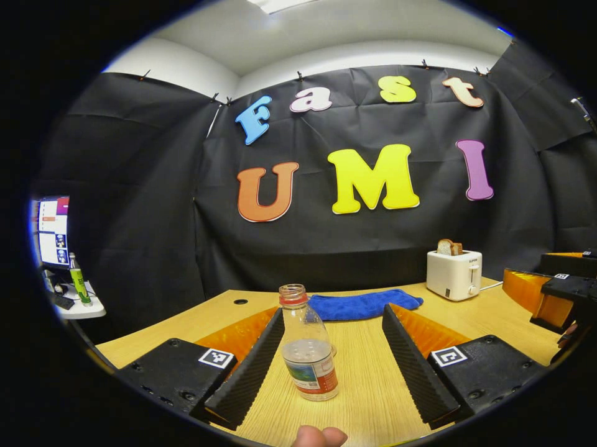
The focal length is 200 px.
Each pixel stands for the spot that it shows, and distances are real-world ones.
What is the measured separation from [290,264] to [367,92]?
0.934 metres

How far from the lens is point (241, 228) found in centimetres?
79.8

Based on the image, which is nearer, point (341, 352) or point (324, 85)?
point (341, 352)

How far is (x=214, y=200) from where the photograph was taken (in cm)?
86.9

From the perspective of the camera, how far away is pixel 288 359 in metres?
0.156

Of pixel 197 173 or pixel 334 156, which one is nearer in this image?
pixel 334 156

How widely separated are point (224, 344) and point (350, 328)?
15.73 inches

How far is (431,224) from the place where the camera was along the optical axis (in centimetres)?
60.0

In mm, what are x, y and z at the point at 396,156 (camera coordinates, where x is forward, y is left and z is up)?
(649, -360, 295)

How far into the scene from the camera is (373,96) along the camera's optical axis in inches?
27.32

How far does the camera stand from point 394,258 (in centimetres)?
63.2

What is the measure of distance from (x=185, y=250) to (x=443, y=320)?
3.320 feet

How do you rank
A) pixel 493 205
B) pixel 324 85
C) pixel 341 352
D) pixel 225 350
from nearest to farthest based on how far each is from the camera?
pixel 225 350 → pixel 341 352 → pixel 493 205 → pixel 324 85

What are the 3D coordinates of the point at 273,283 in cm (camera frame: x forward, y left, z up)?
(74.4, 10.5, -26.3)

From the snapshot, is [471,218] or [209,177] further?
[209,177]

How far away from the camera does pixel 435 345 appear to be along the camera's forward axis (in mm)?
67

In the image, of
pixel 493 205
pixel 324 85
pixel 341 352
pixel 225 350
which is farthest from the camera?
pixel 324 85

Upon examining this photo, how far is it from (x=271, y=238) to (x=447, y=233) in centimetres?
67.2

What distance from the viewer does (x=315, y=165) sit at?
732mm

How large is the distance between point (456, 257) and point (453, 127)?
690 mm

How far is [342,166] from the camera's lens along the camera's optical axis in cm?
69.2

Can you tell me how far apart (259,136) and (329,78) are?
0.532 meters

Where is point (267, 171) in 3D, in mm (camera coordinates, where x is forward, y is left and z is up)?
(799, 137, 243)
